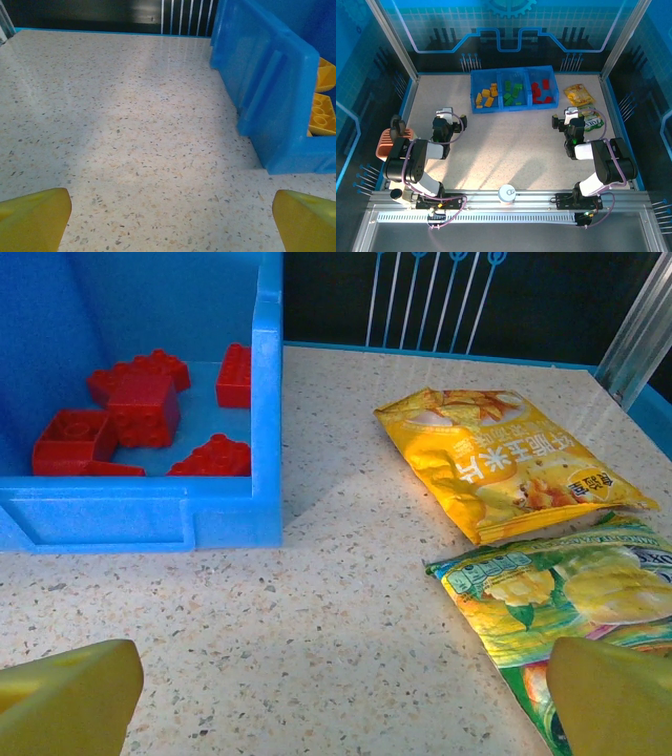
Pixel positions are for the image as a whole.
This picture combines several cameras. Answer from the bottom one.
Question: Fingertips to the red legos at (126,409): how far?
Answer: The gap is 223 mm.

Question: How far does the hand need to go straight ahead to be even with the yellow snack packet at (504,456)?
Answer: 179 mm more.

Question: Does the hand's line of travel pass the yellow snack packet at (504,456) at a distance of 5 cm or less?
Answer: no

